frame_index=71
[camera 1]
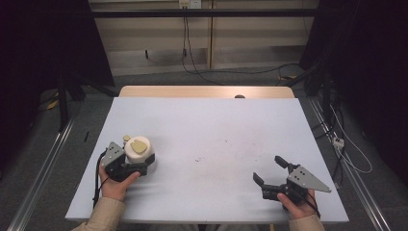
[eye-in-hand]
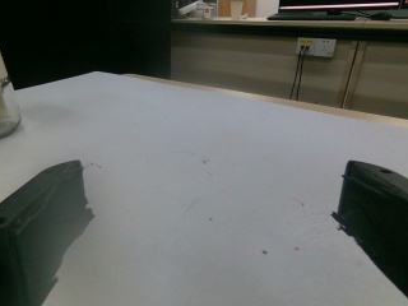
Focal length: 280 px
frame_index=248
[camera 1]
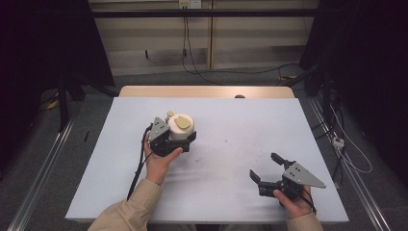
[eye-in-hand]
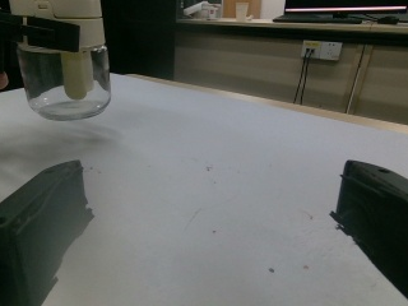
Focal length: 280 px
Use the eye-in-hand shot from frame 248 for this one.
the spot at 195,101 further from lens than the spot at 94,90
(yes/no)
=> yes
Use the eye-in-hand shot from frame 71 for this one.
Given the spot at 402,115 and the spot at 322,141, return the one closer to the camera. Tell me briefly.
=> The spot at 322,141, I think.
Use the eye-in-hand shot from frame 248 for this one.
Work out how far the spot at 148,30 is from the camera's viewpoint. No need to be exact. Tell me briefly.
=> About 1164 mm.
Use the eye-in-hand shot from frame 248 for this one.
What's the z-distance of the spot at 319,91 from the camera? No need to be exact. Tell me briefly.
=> About 1419 mm.
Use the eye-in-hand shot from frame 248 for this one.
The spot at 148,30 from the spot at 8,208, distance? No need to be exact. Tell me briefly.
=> It comes to 1242 mm.
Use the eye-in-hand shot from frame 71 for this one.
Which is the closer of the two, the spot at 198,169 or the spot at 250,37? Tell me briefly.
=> The spot at 198,169.
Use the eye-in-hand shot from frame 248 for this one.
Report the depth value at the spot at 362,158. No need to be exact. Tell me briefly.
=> That's 308 mm.
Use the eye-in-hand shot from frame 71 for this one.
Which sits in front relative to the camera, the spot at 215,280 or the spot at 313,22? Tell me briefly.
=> The spot at 215,280.
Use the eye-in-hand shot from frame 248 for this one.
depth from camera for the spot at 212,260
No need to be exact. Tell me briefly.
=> Depth: 179 mm.
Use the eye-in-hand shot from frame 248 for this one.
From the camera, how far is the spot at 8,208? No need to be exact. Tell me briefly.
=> I'd say 60 mm.
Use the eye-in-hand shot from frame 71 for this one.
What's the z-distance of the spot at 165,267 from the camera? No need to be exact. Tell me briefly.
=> Close to 173 mm.
